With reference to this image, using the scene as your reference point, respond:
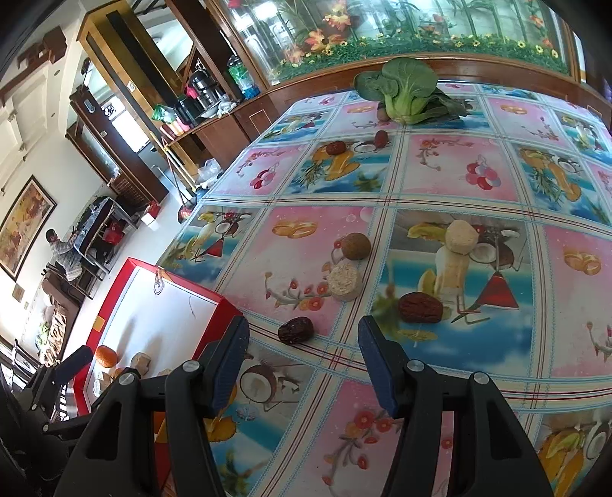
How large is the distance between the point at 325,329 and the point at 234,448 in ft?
0.386

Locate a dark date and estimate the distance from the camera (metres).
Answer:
(296, 330), 0.157 metres

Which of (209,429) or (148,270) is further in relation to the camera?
(148,270)

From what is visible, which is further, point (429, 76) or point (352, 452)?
point (429, 76)

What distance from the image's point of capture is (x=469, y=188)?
17.7cm

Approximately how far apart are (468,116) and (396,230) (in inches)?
10.40

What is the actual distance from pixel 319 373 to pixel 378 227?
128 millimetres

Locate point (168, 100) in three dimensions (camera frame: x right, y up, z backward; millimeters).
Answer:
(-1141, 1334, -1414)

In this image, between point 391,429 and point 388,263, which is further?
point 388,263

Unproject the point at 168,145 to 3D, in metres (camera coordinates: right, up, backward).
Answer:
(-1.132, 0.943, -1.571)

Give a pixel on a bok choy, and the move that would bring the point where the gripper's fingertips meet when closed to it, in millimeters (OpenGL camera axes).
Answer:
(406,92), offset (137, 262, -109)

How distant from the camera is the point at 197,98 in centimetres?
126.8

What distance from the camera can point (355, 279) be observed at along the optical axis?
0.518ft

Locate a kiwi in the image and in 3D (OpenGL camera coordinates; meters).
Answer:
(356,247), at (0.040, 0.009, -0.176)

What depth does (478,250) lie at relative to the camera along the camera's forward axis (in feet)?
0.470

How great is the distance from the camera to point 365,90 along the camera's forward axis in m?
0.276

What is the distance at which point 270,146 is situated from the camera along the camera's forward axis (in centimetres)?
39.3

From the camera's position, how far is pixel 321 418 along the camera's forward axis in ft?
0.409

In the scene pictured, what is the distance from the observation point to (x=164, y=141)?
1564mm

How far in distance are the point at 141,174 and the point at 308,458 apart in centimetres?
377.7
